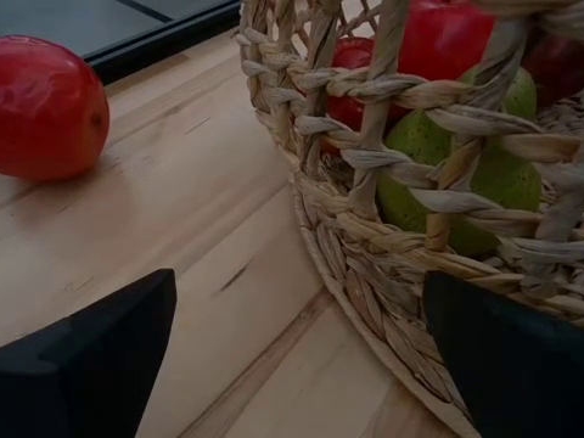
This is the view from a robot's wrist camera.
Relative to the camera, the point at (100, 237) sits at a depth of 22.7 cm.
Relative to the camera, the point at (158, 361) sits at a depth of 9.2 cm.
Relative to the camera, the point at (305, 200) sits at a depth of 24.5 cm.
Relative to the camera, the point at (520, 321) sits at a depth of 7.6 cm.
